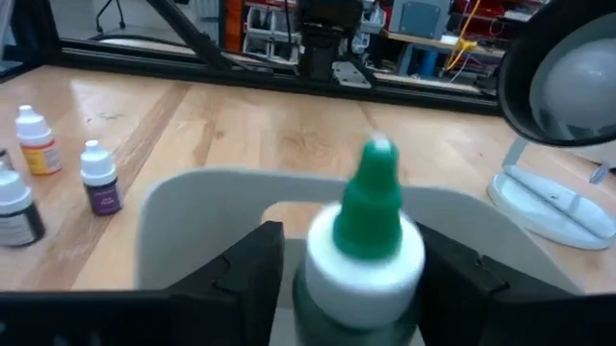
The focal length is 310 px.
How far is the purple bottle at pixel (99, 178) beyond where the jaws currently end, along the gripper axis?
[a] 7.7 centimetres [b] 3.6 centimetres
a

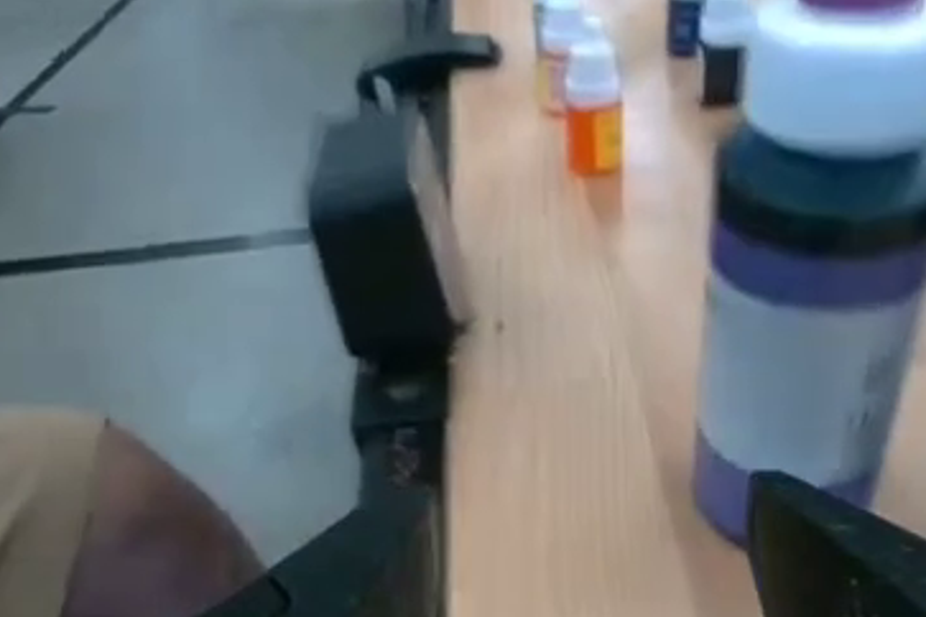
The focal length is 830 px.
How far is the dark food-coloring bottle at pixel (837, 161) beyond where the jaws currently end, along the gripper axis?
1.8 centimetres

